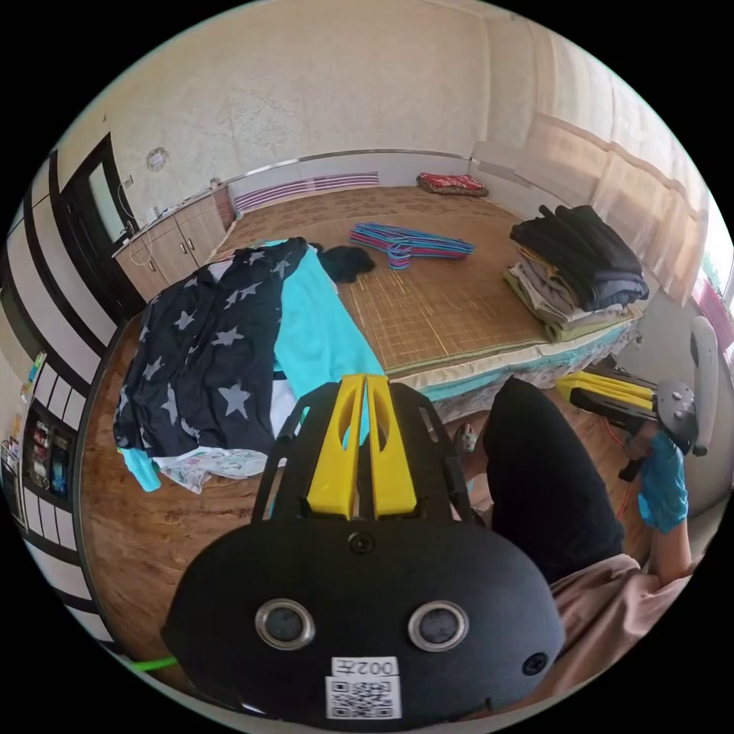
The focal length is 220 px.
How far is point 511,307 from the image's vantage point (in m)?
0.59

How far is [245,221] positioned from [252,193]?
0.42m

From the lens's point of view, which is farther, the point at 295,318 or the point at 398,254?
the point at 398,254

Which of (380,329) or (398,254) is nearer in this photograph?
(380,329)

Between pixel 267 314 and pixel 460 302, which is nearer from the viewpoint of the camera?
pixel 267 314

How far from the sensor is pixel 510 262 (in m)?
0.77

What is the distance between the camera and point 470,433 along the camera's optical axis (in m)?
0.88

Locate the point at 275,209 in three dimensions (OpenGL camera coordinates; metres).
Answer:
(-0.813, 1.409, -1.432)

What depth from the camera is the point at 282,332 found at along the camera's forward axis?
0.43 m

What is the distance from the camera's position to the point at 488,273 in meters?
0.70

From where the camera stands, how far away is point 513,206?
1.31 metres

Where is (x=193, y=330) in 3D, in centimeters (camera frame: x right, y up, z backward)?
(-47.3, 11.4, -45.7)

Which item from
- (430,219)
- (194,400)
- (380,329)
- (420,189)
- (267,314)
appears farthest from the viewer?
(420,189)

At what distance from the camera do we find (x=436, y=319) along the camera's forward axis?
54.7 centimetres

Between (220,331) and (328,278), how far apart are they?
33.5cm

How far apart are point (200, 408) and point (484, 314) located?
737 millimetres

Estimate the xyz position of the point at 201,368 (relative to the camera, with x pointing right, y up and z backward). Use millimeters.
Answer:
(-344, 10, -361)

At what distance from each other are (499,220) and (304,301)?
155.0 centimetres

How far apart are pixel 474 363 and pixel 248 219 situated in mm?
2021

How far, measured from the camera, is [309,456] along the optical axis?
75 mm

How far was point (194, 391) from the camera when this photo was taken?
0.34m

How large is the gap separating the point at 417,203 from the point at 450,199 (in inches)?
15.90

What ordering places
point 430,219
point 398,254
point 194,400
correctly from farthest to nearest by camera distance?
point 430,219
point 398,254
point 194,400
